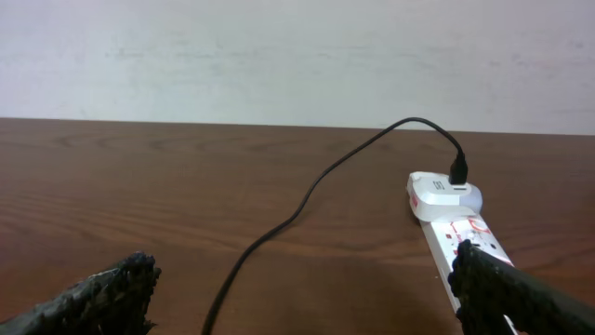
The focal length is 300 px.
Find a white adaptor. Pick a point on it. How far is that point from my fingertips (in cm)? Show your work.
Where the fingertips would meet: at (294, 277), depth ≈ 9.5 cm
White adaptor: at (444, 204), depth ≈ 31.3 cm
Ahead = object depth − fingertip depth = 31.3 − 9.5 = 21.8 cm
Right of the fingertips ≈ 15.6 cm
Down from the fingertips ≈ 0.5 cm
Total distance = √(ahead² + right² + down²) = √(21.8² + 15.6² + 0.5²) = 26.8 cm
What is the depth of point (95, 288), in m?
0.071
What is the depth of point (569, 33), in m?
0.492
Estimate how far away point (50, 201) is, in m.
0.421
